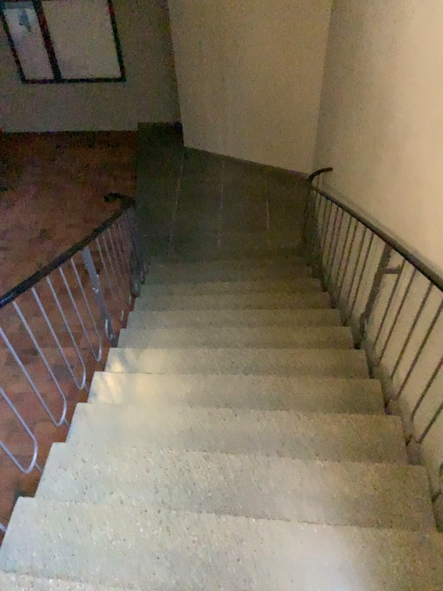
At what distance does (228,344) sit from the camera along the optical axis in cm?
332

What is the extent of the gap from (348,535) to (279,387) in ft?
3.49

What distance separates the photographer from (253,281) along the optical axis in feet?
14.7

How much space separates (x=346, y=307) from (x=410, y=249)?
109 cm

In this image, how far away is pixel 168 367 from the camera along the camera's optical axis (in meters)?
3.04

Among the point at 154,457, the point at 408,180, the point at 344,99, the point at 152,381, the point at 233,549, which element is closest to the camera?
the point at 233,549

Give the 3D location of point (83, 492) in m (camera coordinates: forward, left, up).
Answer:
(1.98, 0.55, -0.82)

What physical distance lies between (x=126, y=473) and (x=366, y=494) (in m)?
0.99

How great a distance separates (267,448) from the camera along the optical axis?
87.8 inches

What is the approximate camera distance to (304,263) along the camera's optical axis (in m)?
4.82

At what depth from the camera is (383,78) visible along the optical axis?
302 cm

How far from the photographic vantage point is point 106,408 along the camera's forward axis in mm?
2592

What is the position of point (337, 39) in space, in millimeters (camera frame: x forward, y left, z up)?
(4523, -1072, 2303)

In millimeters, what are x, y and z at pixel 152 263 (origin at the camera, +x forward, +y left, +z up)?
(4949, 688, 263)

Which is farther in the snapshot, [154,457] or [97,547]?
[154,457]

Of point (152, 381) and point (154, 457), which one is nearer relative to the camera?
point (154, 457)

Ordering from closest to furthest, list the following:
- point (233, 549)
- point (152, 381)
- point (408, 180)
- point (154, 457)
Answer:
point (233, 549), point (154, 457), point (408, 180), point (152, 381)

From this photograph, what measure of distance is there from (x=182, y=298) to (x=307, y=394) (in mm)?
1767

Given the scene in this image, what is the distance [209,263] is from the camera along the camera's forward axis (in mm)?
4945

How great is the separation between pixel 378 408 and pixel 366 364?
1.54 ft

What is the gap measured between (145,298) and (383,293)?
2.14 meters

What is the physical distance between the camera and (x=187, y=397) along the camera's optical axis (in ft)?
8.77
